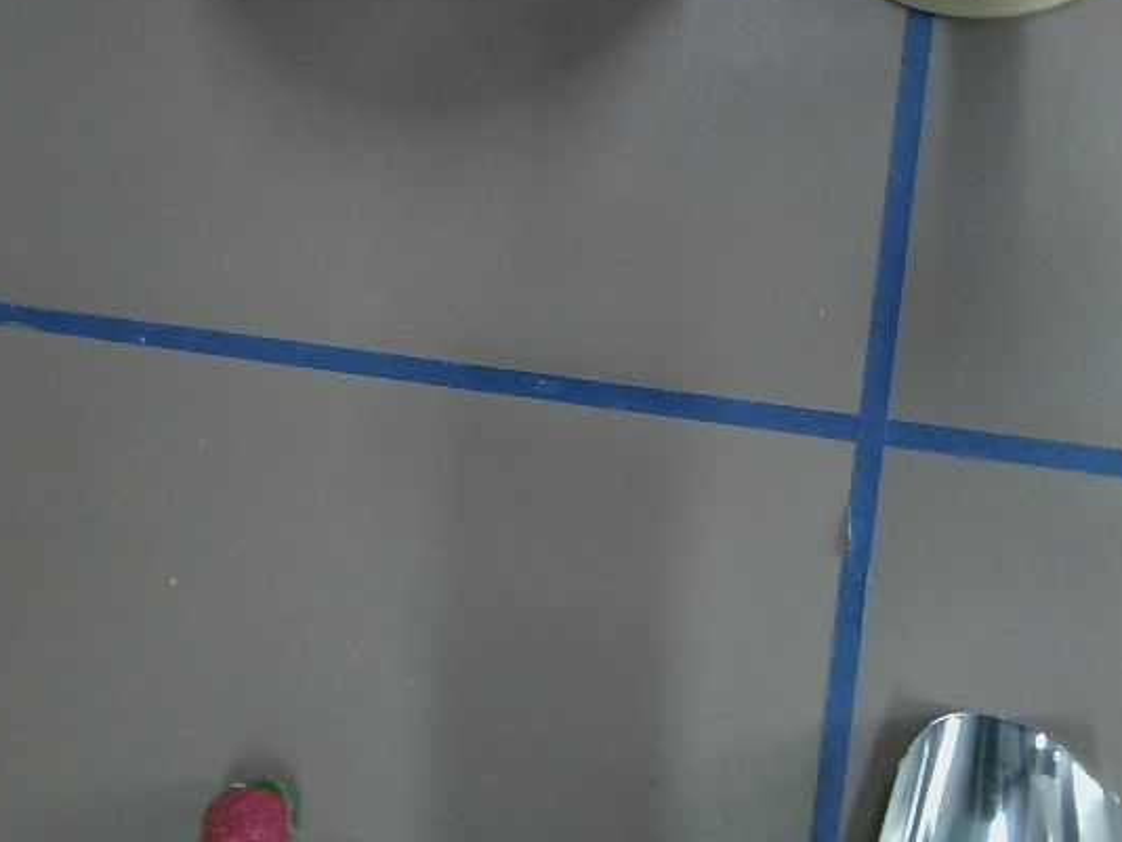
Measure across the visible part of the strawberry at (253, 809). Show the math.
Physical size ≈ 3.2 cm
Endpoints: (206, 809), (297, 809)
Size in pixels = 297 - 206 = 91 px
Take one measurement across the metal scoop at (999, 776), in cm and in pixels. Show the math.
Physical size ≈ 6.6 cm
Endpoints: (896, 776), (1095, 776)
Size in pixels = 1095 - 896 = 199 px
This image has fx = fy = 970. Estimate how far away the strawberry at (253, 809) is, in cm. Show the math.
Distance from the camera = focal length * physical size / size in pixels = 970 * 3.2 / 91 = 34.1 cm
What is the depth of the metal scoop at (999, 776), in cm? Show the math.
Distance from the camera = focal length * physical size / size in pixels = 970 * 6.6 / 199 = 32.2 cm
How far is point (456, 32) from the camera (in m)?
0.388
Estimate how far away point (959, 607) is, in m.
0.348
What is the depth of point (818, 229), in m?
0.364
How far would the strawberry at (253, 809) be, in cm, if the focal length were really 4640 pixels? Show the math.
Distance from the camera = focal length * physical size / size in pixels = 4640 * 3.2 / 91 = 163.2 cm
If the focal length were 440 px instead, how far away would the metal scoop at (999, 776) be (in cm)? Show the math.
Distance from the camera = focal length * physical size / size in pixels = 440 * 6.6 / 199 = 14.6 cm
